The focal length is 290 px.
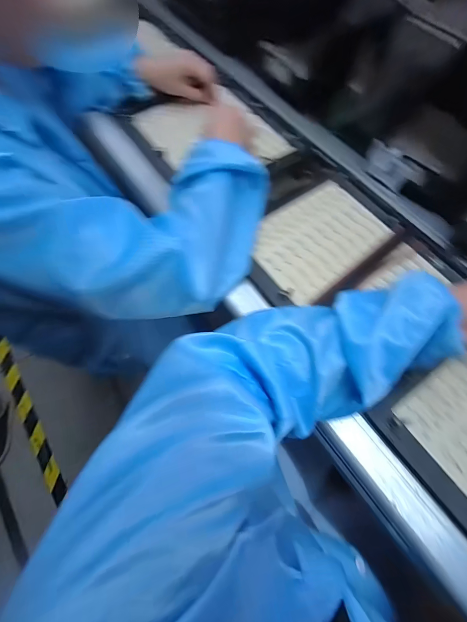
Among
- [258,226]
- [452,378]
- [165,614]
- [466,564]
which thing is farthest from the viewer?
[258,226]

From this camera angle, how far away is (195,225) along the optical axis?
37.7cm

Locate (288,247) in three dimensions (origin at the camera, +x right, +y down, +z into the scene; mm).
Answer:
(90, -100, 463)

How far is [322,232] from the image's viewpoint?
0.47 metres

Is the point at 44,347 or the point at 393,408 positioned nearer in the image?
the point at 393,408

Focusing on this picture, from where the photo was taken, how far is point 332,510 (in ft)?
1.49

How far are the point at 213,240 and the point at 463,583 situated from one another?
0.45 m

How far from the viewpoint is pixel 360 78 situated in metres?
0.50

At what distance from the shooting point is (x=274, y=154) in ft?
1.78

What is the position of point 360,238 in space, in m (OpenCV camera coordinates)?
(0.206, -0.116, 0.462)

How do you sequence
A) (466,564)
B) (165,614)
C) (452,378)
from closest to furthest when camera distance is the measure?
(165,614)
(466,564)
(452,378)

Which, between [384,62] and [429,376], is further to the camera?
[384,62]

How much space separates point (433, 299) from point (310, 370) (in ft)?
0.45

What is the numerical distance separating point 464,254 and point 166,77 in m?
0.59

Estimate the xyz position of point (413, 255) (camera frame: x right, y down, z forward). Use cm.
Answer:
(28.1, -8.6, 44.1)

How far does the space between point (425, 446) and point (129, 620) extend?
0.35 metres

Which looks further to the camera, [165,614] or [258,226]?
[258,226]

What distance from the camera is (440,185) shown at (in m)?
0.42

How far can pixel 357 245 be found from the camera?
0.46 m

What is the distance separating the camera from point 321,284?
0.43 m

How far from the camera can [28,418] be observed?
111.0cm

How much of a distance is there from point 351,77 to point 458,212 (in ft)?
0.99

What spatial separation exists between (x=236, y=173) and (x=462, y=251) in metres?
0.35
